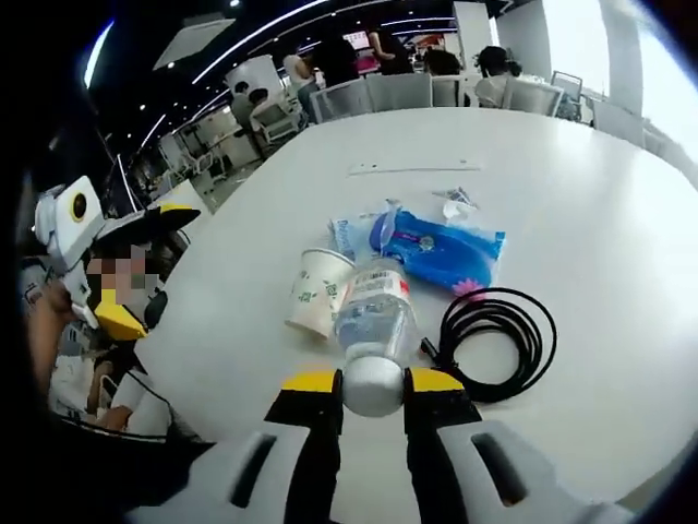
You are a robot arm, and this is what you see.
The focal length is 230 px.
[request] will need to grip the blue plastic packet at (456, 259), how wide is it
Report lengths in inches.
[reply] 2.5 in.
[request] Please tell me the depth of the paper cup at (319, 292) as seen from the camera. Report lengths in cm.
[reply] 23.4 cm.
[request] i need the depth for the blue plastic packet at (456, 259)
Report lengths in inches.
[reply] 9.6 in.
